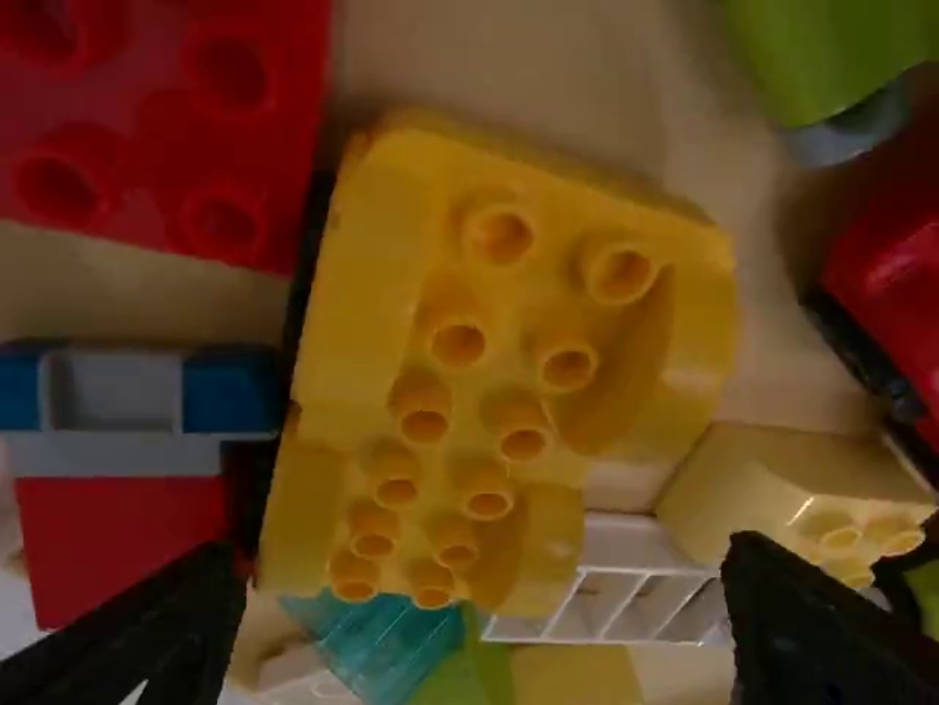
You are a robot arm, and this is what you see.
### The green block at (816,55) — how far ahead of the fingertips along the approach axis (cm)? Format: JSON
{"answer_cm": 0.5}

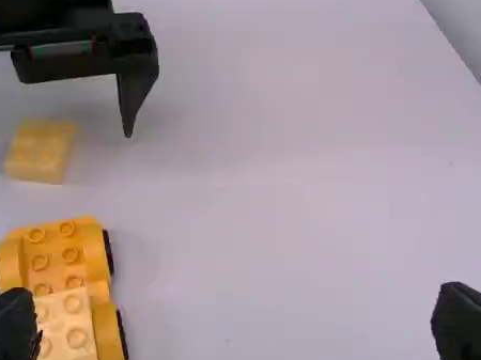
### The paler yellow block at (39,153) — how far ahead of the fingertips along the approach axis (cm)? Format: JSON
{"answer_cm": 17.1}

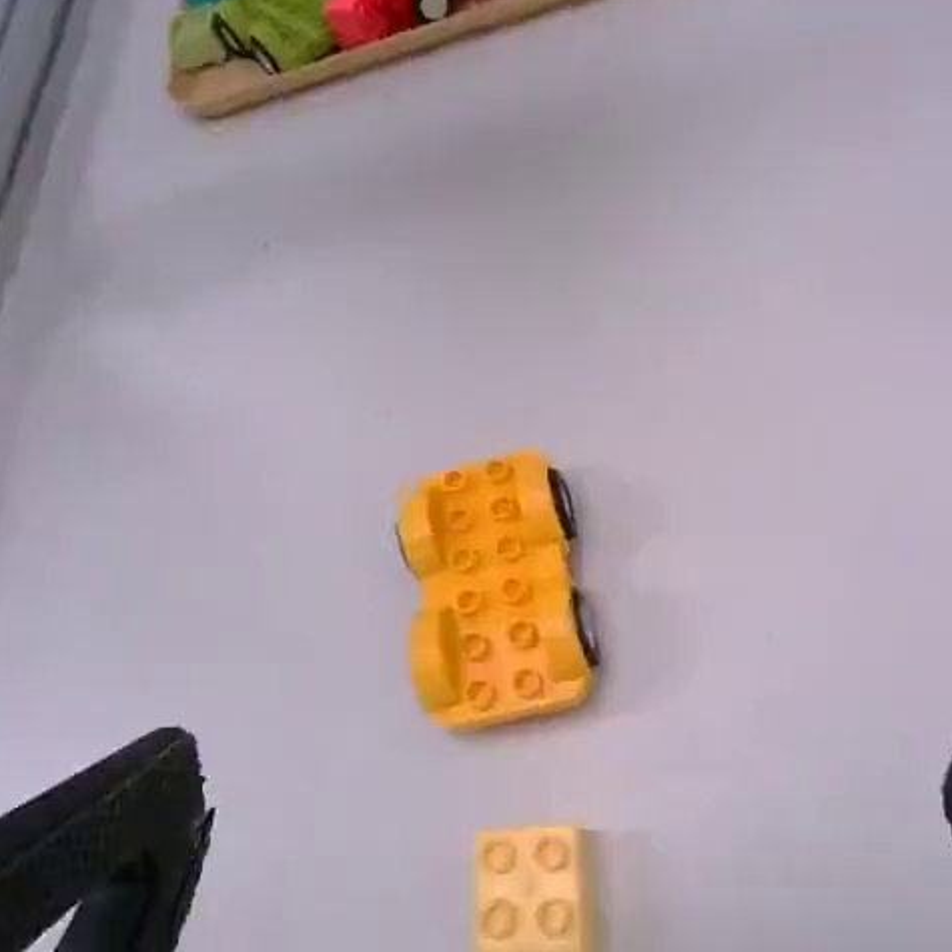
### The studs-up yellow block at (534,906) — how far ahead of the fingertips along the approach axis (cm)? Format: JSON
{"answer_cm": 7.5}

